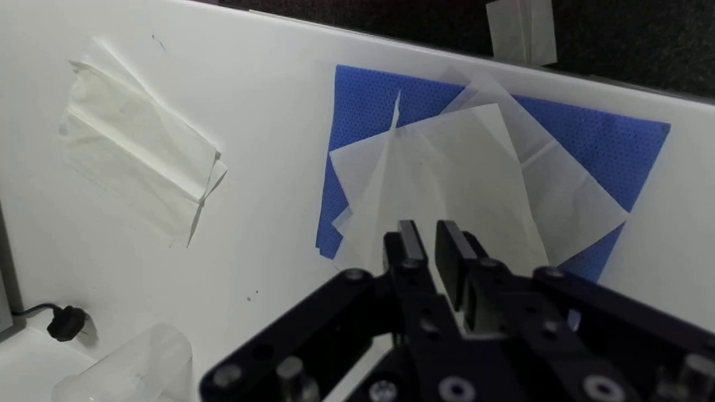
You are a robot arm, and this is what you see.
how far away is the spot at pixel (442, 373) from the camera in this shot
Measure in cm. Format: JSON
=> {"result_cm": 7.4}
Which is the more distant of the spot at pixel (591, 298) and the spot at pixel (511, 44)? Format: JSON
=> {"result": "spot at pixel (511, 44)"}
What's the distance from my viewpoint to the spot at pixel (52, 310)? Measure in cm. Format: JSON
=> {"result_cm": 60.1}
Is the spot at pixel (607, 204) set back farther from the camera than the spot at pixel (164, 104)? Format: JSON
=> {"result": false}
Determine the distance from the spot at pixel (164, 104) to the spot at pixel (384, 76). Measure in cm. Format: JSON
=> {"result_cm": 24.6}
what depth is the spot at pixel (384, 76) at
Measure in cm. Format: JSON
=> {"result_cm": 31.0}
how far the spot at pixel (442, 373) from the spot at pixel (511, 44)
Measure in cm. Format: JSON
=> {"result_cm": 116.3}
